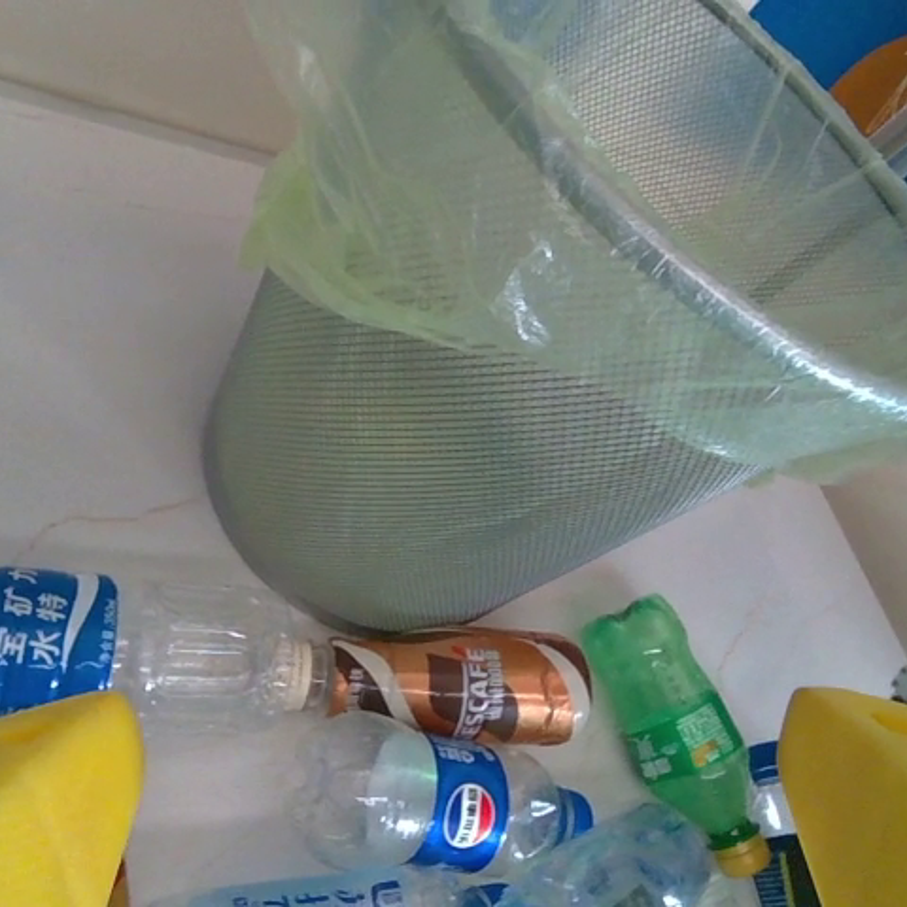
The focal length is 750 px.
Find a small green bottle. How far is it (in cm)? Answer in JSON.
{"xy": [673, 728], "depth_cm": 42.1}
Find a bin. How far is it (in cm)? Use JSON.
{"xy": [465, 473], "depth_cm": 26.9}
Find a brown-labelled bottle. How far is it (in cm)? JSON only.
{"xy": [456, 684], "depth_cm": 35.5}
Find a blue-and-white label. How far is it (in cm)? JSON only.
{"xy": [31, 633], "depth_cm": 26.2}
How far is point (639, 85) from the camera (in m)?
0.375
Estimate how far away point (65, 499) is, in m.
0.356
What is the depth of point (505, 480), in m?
0.267
